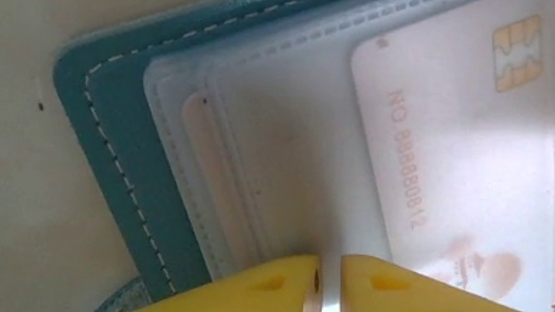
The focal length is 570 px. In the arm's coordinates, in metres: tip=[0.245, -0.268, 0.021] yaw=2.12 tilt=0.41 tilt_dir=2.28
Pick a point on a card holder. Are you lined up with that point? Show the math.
Card holder: at (118, 113)
Spot straight below the gripper: (306, 245)
Offset right in the picture ≈ -0.029 m
Offset up in the picture ≈ 0.034 m
Picture right, in the arm's axes = (cos(yaw), sin(yaw)) = (cos(2.12), sin(2.12)) = (-0.522, 0.853)
Picture up, in the arm's axes = (-sin(yaw), cos(yaw)) = (-0.853, -0.522)
Move = offset right × picture right + offset up × picture up = -0.029 × (-0.522, 0.853) + 0.034 × (-0.853, -0.522) = (-0.014, -0.042) m
Goal = tip + move = (0.245, -0.268) + (-0.014, -0.042) = (0.231, -0.310) m
Distance to move = √((-0.014)² + (-0.042)²) = 0.044 m
Lined up (within 0.02 m)? 0.044 ≥ 0.02, so no
